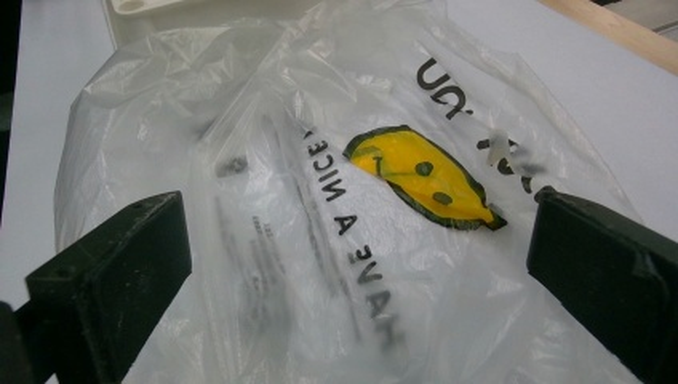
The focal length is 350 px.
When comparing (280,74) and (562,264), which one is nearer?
(562,264)

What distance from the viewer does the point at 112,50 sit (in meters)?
0.332

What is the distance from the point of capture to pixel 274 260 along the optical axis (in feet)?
0.624

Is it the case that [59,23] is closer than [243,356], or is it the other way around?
[243,356]

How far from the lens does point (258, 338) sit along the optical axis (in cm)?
16.4

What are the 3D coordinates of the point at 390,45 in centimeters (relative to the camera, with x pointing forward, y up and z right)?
(25.6, 10.8, 3.9)

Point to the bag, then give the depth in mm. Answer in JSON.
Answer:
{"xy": [320, 240], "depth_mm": 199}

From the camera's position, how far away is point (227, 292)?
17.8 cm

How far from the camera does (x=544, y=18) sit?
0.341m

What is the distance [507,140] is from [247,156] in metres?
0.162

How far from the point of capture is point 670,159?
228 mm

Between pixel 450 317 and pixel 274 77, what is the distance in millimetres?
184

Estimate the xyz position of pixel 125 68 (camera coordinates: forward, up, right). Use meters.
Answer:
(0.194, 0.070, -0.120)

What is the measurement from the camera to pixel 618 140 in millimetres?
240

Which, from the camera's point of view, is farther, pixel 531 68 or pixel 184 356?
pixel 531 68

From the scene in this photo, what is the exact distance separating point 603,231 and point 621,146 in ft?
0.734

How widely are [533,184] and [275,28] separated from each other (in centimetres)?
19.3

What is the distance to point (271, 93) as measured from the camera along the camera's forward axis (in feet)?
0.790
